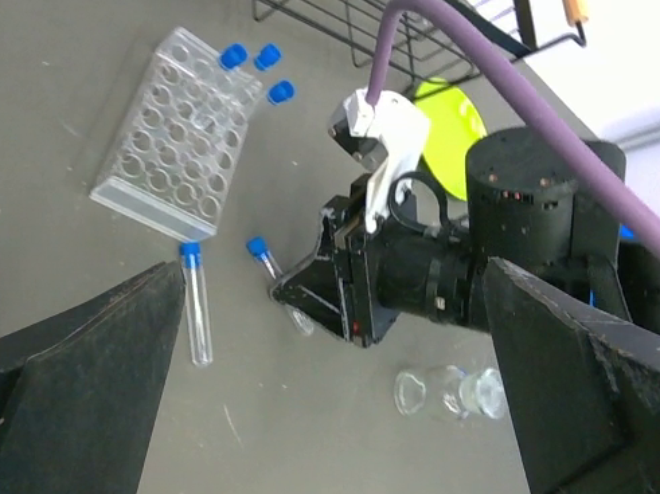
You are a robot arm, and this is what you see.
The correct sideways move for the gripper to line up with the test tube @ (x=191, y=251) is to the left.
Sliding the test tube @ (x=191, y=251) over to the blue cap @ (x=265, y=59) would move it in the image in this vertical direction: up.
Horizontal direction the blue cap @ (x=265, y=59) must be moved in the image to align with the gripper: right.
